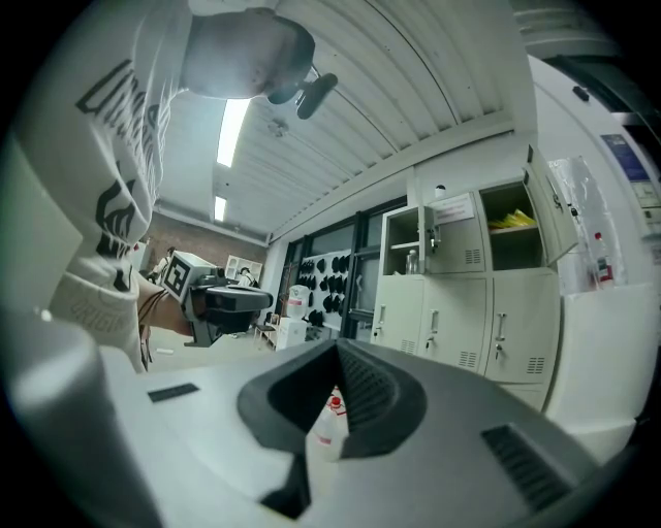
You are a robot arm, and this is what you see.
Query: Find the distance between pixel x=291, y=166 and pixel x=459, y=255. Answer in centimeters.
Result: Around 226.8cm, point to point.
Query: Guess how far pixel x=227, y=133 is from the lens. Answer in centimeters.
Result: Depth: 107.4cm.
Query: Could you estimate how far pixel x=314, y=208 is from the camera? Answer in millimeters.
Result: I'd say 2877mm.
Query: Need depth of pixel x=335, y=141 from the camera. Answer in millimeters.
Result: 1539mm, roughly.
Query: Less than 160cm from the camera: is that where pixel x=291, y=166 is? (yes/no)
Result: no
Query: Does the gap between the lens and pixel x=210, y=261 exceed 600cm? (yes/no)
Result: no
